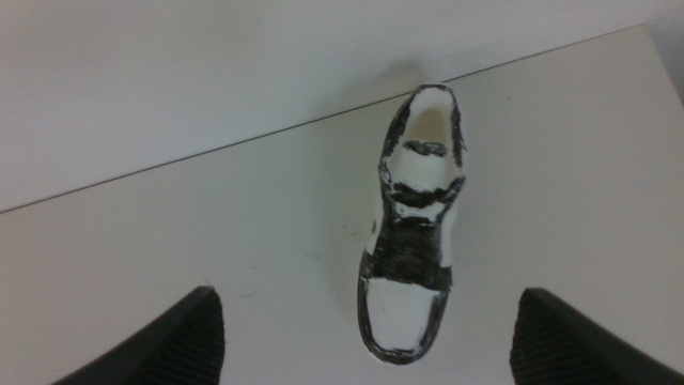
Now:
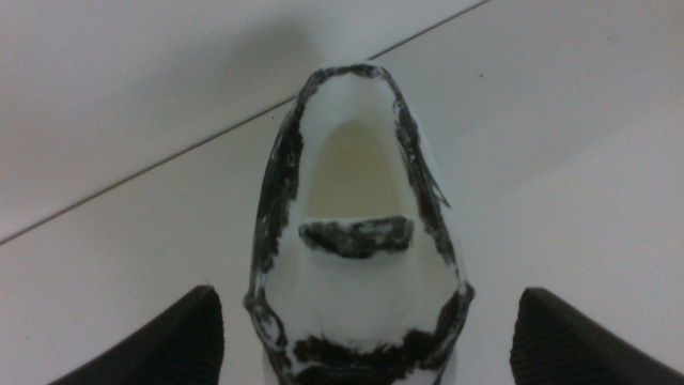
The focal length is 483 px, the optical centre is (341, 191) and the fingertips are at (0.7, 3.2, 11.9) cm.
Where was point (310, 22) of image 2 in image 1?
[423, 60]
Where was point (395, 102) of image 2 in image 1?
[452, 102]
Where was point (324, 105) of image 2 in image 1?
[422, 99]
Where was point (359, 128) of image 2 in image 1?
[435, 111]
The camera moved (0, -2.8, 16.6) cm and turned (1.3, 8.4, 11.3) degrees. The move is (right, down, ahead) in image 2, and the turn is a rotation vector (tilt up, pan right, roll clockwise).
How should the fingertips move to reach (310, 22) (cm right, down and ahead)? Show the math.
In image 1: (423, 60)
Lens distortion: small
Without the rotation = (423, 60) rotated by (-1.3, -8.4, -11.3) degrees = (326, 67)
Disparity in y = 67 - 22 = 45 px
Pixels from centre = 67 - 191 = -124 px
Depth = (focal length · move down - pixels from centre · move ahead) / disparity = (483 · (-2.8) - (-124) · 16.6) / 45 = (-1352.4 - (-2058.4)) / 45 = 706 / 45 = 15.7 cm
Right of the camera = (x - centre x) · depth / focal length = (310 - 341) · 15.7 / 483 = -1.0 cm
Down from the camera = (y - centre y) · depth / focal length = (22 - 191) · 15.7 / 483 = -5.5 cm
From the fingertips = (right, down, depth) - fingertips = (-1.0, -5.5, 15.7) - (0.7, 3.2, 11.9) = (-1.7, -8.7, 3.8) cm
Is that point where the fingertips would close? no
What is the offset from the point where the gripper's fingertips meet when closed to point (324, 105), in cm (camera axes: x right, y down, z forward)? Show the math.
In image 1: (422, 99)
Lens distortion: small
Without the rotation = (422, 99) rotated by (-1.3, -8.4, -11.3) degrees = (333, 104)
Disparity in x = 333 - 324 = 9 px, too small to triangulate
Depth by eye ≈ 12.5 cm
Right of the camera = (x - centre x) · depth / focal length = (324 - 341) · 12.5 / 483 = -0.4 cm
Down from the camera = (y - centre y) · depth / focal length = (105 - 191) · 12.5 / 483 = -2.2 cm
From the fingertips = (right, down, depth) - fingertips = (-0.4, -2.2, 12.5) - (0.7, 3.2, 11.9) = (-1.1, -5.4, 0.6) cm
Is that point where the fingertips would close? no
